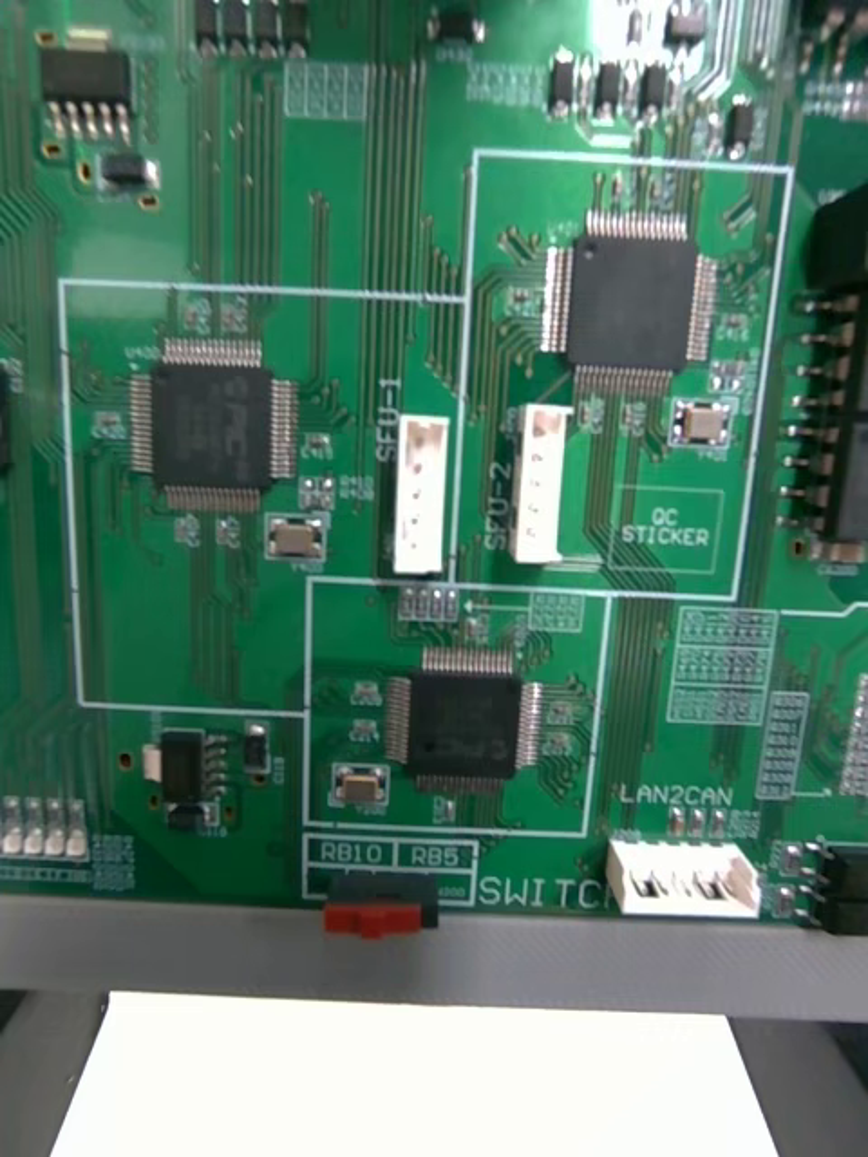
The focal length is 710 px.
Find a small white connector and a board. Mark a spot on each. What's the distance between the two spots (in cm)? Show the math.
Small white connector: at (724, 881), depth ≈ 6.5 cm
Board: at (462, 456), depth ≈ 5.9 cm
Gap in the image plane ≈ 4.5 cm
Depth gap = 6.5 − 5.9 = 0.6 cm
Straight-line distance = √(gap in the image plane² + depth gap²) = √(4.5² + 0.6²) = 4.5 cm
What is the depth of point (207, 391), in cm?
5.8
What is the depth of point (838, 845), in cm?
6.7
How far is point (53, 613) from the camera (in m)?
0.062
